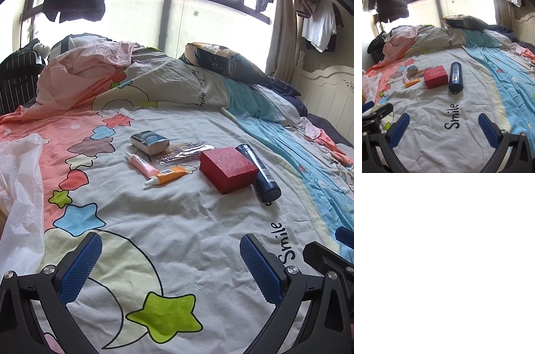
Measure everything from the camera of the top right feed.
So how far away from us is the tissue pack at x=412, y=70 in this picture?
=> 31.7 centimeters
The red box at x=435, y=78 is how far from the camera?
=> 23.6 centimeters
I'd like to know the distance between the dark pillow at x=465, y=22 and the orange tube at x=411, y=82.
=> 61.1 centimeters
